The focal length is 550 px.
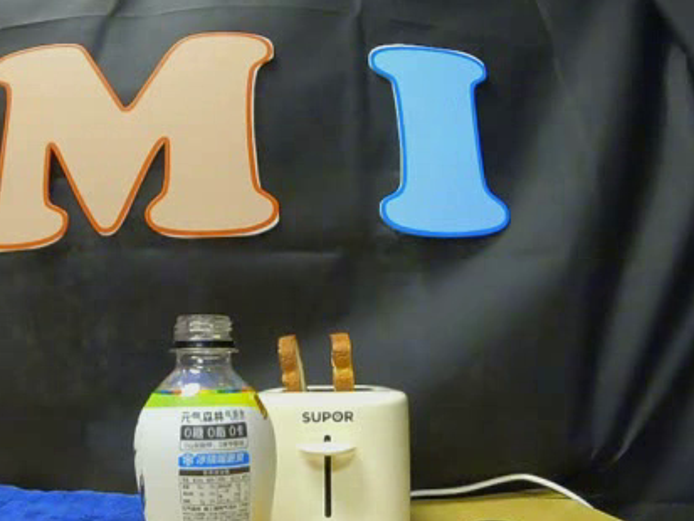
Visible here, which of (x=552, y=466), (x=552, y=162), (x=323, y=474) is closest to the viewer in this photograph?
(x=323, y=474)

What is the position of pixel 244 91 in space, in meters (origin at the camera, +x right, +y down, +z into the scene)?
(-0.119, -0.242, 0.633)

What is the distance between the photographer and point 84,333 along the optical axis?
1.911 ft

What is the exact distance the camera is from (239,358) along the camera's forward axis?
1.980ft

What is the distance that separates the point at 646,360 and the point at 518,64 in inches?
19.41

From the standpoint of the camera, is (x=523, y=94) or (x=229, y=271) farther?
(x=523, y=94)

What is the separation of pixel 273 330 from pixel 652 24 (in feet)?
2.872

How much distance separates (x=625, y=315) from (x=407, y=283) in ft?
0.976

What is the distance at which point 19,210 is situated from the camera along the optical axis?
55.4cm

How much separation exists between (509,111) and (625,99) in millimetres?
197

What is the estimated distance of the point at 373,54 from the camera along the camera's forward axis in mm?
677

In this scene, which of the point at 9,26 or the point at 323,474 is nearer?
the point at 323,474

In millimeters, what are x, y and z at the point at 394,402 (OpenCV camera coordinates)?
(35, 114, 374)

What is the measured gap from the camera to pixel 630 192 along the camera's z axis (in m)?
0.678

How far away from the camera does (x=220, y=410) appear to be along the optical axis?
19.8 centimetres

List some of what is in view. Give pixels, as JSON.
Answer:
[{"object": "water bottle", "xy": [209, 505]}]

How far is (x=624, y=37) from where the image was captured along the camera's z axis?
28.90 inches

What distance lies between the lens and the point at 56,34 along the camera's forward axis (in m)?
0.620
